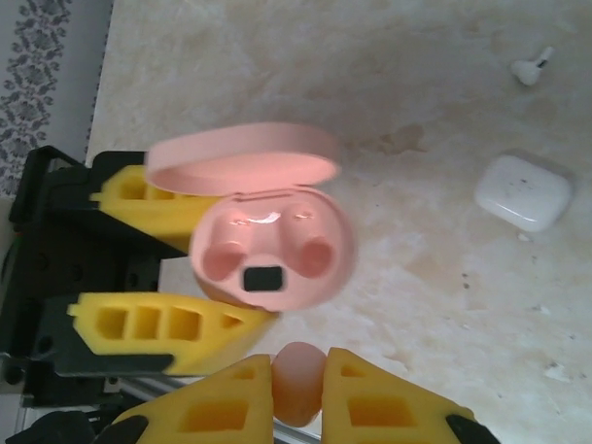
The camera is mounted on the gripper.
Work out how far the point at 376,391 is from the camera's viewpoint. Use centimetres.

About 7.1 centimetres

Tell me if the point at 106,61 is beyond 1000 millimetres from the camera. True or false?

False

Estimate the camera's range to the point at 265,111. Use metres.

About 0.437 metres

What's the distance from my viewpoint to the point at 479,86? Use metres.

About 0.321 metres

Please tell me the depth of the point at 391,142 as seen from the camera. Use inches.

About 13.9 inches

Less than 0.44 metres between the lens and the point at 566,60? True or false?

True

